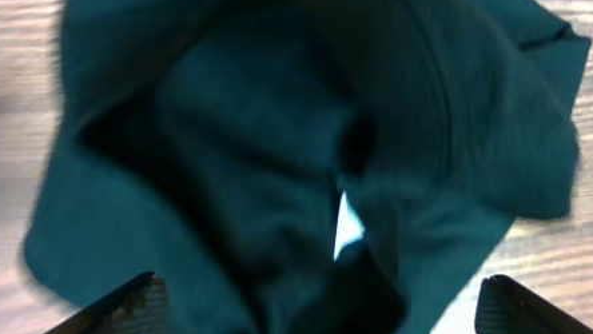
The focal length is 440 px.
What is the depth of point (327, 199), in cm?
22.7
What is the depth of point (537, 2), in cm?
19.9
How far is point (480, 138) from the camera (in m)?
0.21
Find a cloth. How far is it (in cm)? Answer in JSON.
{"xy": [309, 59], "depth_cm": 20.2}
